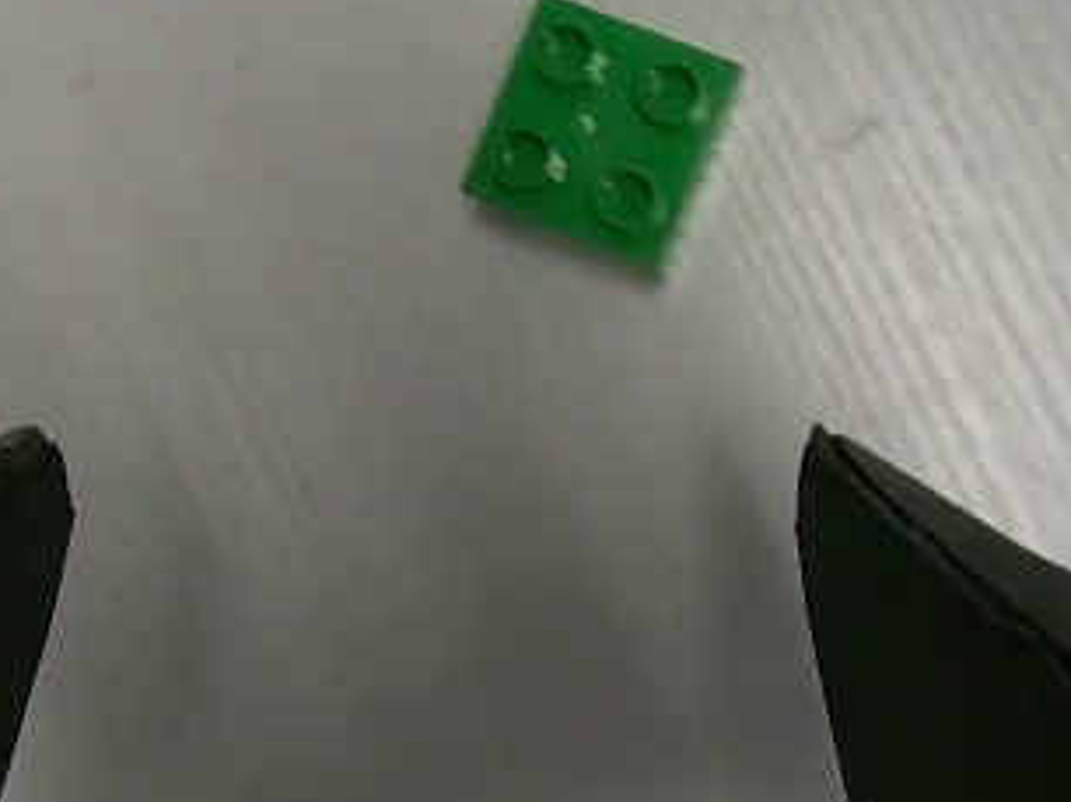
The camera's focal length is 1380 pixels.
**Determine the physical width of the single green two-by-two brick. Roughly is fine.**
33 mm.

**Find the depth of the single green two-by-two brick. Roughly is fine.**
200 mm.

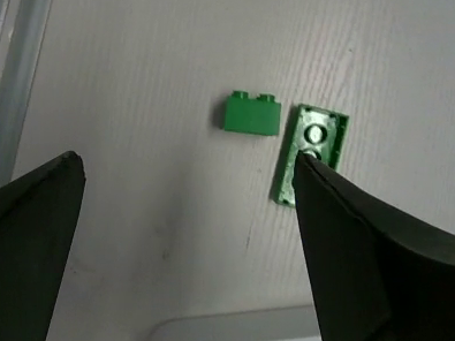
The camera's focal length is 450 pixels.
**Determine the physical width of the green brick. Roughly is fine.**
22 mm.

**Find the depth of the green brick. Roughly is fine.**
259 mm.

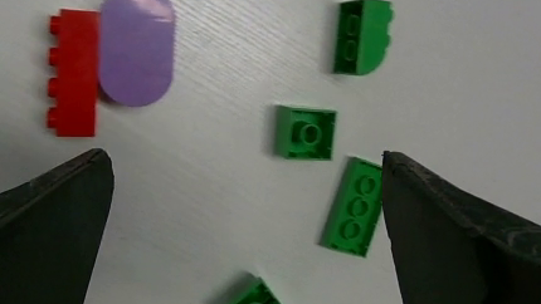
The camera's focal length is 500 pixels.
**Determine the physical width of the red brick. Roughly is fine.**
21 mm.

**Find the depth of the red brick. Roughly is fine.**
246 mm.

